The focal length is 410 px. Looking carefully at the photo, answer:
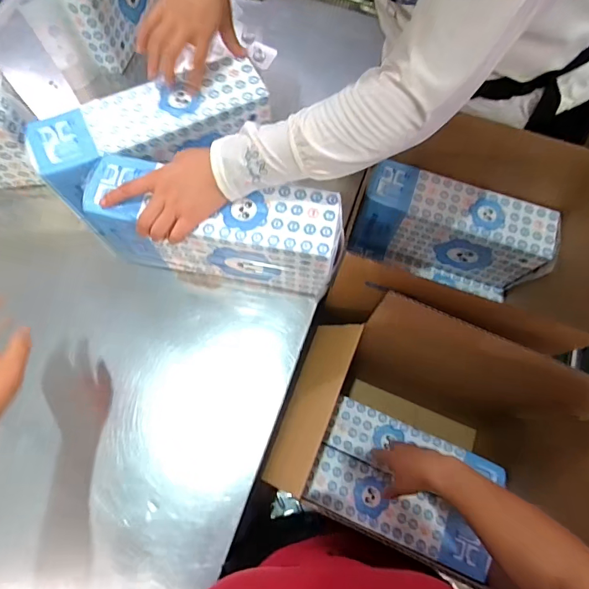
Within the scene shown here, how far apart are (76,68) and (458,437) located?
40.68 inches

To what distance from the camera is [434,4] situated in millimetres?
351

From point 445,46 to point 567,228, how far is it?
438 millimetres

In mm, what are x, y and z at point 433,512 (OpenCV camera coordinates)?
(232, 363, 679)

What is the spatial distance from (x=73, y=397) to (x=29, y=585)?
23.1cm

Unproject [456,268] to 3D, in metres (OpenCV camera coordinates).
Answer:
(0.317, -0.051, 0.798)

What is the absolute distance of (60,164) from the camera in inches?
20.50

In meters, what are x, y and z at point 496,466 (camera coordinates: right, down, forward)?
(0.348, 0.296, 0.702)

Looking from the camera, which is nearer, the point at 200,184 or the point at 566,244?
the point at 200,184

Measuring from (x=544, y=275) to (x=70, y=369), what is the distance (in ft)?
2.53

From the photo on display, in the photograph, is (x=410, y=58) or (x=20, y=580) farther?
(x=20, y=580)

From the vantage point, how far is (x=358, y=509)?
0.67 metres

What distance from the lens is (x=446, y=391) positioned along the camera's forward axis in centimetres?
114.7

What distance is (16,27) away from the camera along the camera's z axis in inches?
31.35

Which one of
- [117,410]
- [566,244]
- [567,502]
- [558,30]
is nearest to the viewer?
[558,30]

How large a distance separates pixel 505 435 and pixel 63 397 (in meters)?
0.88

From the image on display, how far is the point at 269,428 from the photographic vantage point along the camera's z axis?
0.58 meters

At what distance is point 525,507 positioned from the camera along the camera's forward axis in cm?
37.9

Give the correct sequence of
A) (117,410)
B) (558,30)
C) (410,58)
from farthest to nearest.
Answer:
(117,410), (558,30), (410,58)

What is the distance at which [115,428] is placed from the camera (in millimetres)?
575

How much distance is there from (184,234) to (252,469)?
328mm

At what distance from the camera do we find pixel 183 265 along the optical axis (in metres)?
0.63

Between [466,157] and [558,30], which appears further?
[466,157]
